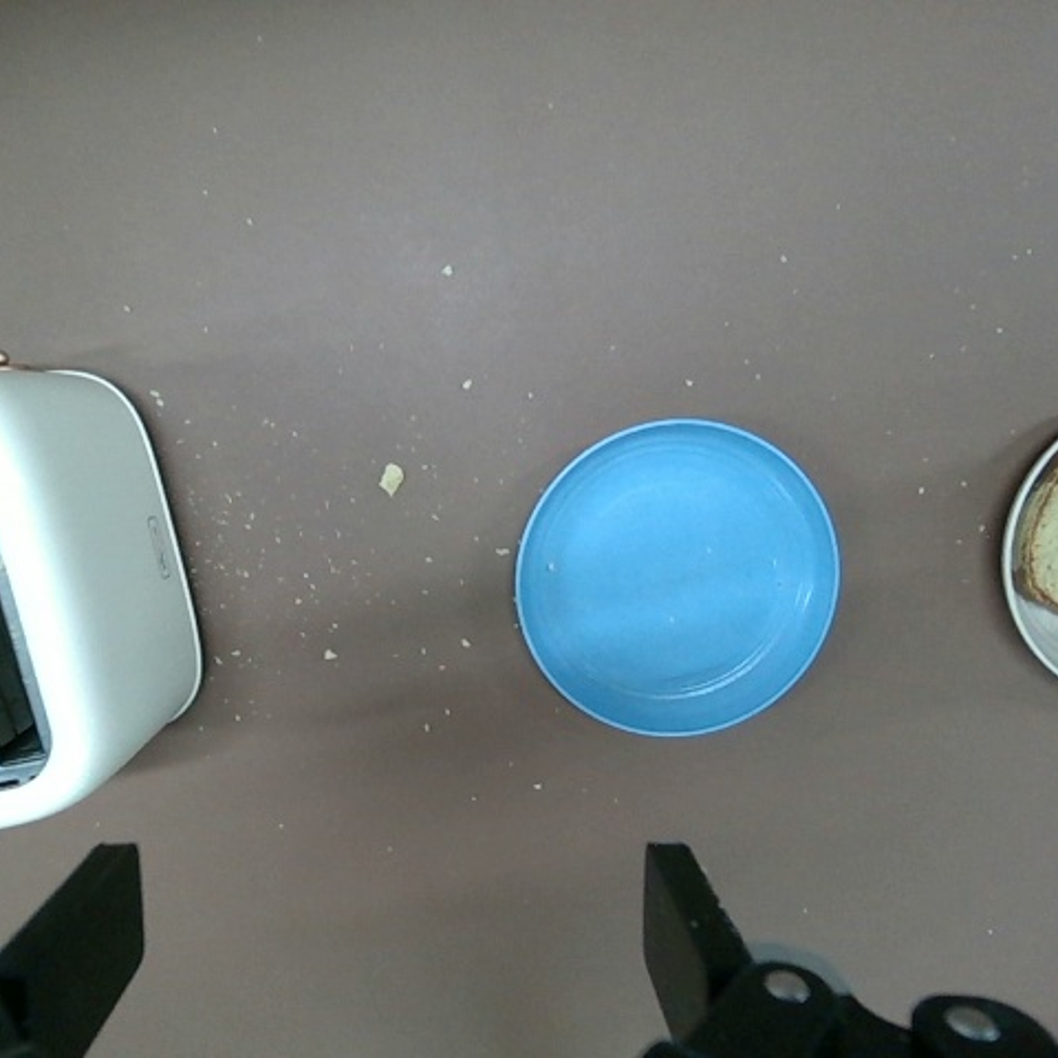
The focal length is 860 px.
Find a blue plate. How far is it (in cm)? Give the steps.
Pixel: (679, 574)
Edge pixels: (514, 578), (838, 578)
Apparent size = 838 − 514 = 324 px
Physical size ≈ 20.0 cm
Depth = focal length × physical size / apparent size = 860 × 20.0 / 324 = 53.1 cm
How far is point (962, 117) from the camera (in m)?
0.501
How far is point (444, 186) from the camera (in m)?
0.513
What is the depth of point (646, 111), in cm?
50.4
